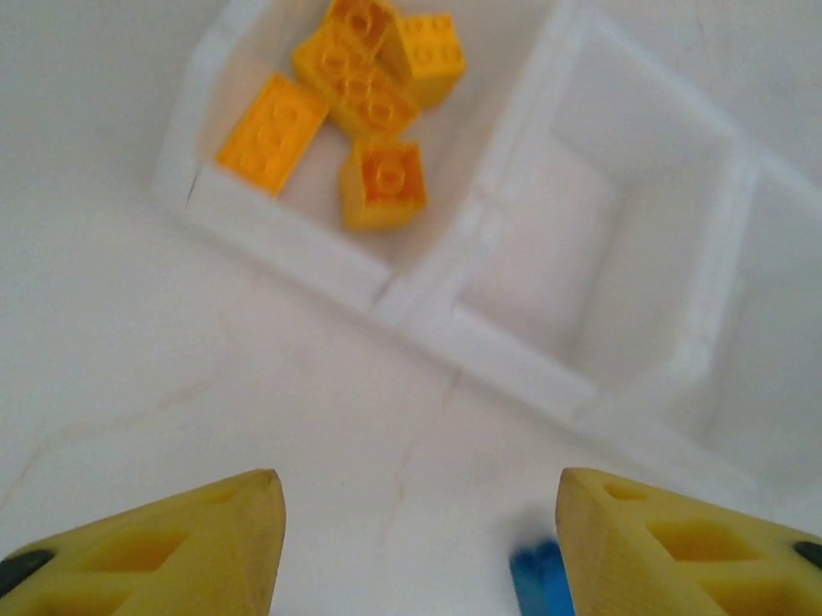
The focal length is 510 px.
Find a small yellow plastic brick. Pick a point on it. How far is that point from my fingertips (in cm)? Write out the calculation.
Where the fingertips would meet: pixel (420, 495), depth ≈ 9.4 cm
Small yellow plastic brick: pixel (275, 131), depth ≈ 24.4 cm
Ahead = object depth − fingertip depth = 24.4 − 9.4 = 15.0 cm
Right of the fingertips ≈ -6.8 cm
Down from the fingertips ≈ -12.0 cm
Straight-line distance = √(ahead² + right² + down²) = √(15.0² + (-6.8)² + (-12.0)²) = 20.4 cm
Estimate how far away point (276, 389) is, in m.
0.242
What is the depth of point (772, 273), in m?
0.341
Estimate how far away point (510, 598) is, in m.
0.268
